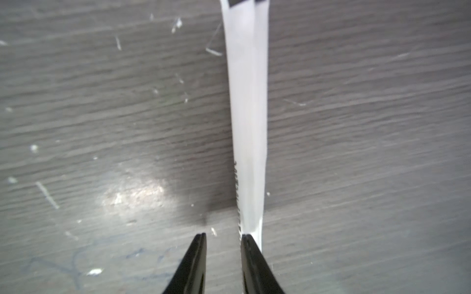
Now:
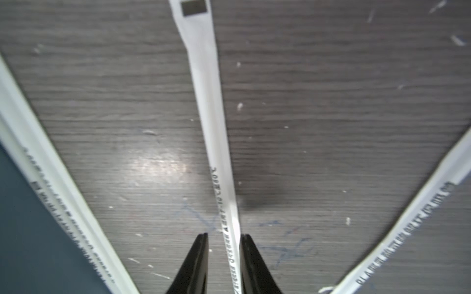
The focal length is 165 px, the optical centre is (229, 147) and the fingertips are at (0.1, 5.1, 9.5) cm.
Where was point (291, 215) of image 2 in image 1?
[153, 239]
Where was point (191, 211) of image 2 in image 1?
[43, 262]
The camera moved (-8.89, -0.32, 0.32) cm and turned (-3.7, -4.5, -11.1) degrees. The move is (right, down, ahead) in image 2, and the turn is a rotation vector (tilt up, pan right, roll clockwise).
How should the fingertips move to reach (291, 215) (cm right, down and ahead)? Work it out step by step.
Same point in image 1: (153, 239)
Lens distortion: small
Without the rotation = (153, 239) rotated by (3.7, 4.5, 11.1) degrees = (156, 209)
Shift in x = 156 - 291 = -135 px
Pixels from centre = 156 - 229 = -73 px
Depth = (focal length × move right - pixels from centre × move ahead) / shift = (165 × (-8.89) - (-73) × 0.32) / (-135) = (-1466.85 - (-23.36)) / (-135) = -1443.49 / (-135) = 10.7 cm
Right of the camera ≈ 4.0 cm
Down from the camera ≈ 4.1 cm
From the fingertips = (right, down, depth) - fingertips = (4.0, 4.1, 10.7) - (0.1, 5.1, 9.5) = (3.9, -1.0, 1.2) cm
Would the fingertips close on that exact spot? no
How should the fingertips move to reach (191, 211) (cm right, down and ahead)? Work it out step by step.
Same point in image 1: (43, 262)
Lens distortion: small
Without the rotation = (43, 262) rotated by (3.7, 4.5, 11.1) degrees = (60, 207)
Shift in x = 60 - 191 = -131 px
Pixels from centre = 60 - 229 = -169 px
Depth = (focal length × move right - pixels from centre × move ahead) / shift = (165 × (-8.89) - (-169) × 0.32) / (-131) = (-1466.85 - (-54.08)) / (-131) = -1412.77 / (-131) = 10.8 cm
Right of the camera ≈ -2.5 cm
Down from the camera ≈ 3.9 cm
From the fingertips = (right, down, depth) - fingertips = (-2.5, 3.9, 10.8) - (0.1, 5.1, 9.5) = (-2.6, -1.2, 1.3) cm
Would the fingertips close on that exact spot? no
